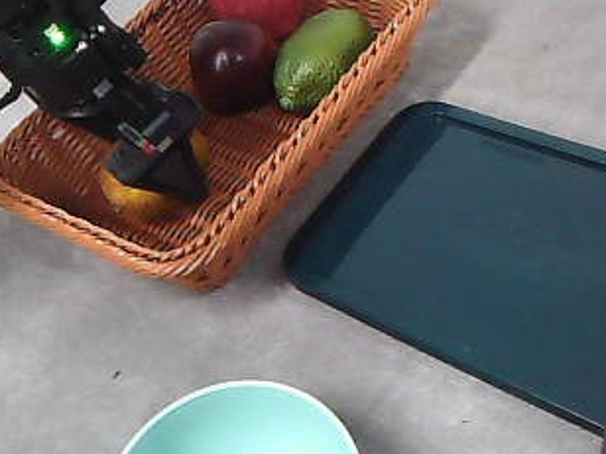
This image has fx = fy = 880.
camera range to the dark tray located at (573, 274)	47.6 cm
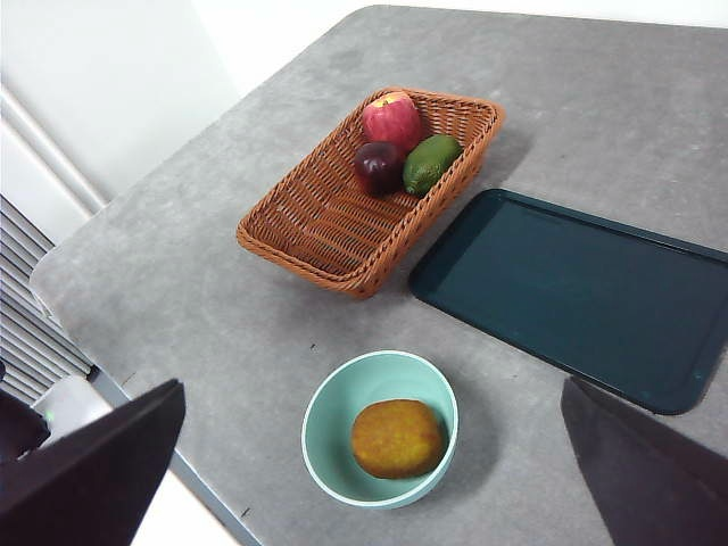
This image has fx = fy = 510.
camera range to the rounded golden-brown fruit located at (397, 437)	38.5 cm
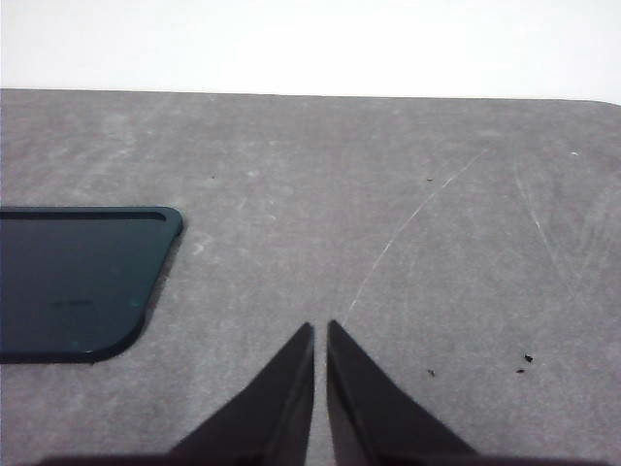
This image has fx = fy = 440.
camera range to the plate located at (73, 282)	30.5 cm
